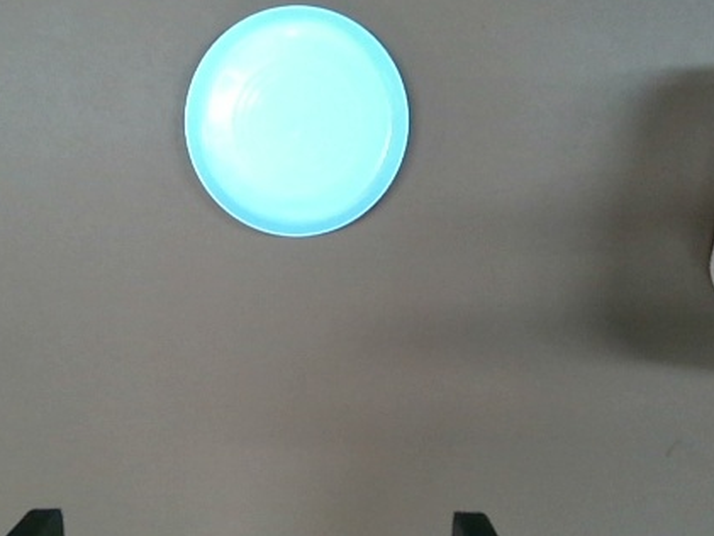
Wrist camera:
Quick sanity check: the point at (189, 358) more than 40 cm out from the camera?
yes
Say how far the point at (189, 358) is from the point at (72, 489).
18.6 cm
From the camera, how far is the point at (346, 219)?
56.5 cm
Range to the point at (390, 331)?
60.1 cm
Can you tell how far the point at (72, 489) is from the camera?
61.9 cm
